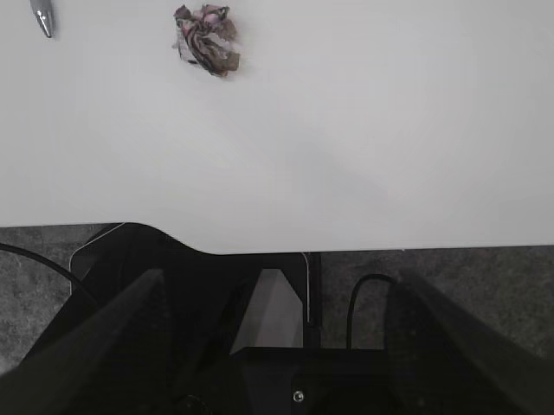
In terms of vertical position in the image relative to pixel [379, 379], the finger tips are further up.
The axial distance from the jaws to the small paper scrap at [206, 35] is 0.172 metres.
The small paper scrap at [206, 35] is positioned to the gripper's left.
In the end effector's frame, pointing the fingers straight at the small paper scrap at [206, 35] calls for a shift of 0.037 metres left and 0.053 metres up.
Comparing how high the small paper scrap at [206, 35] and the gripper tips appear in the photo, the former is higher.
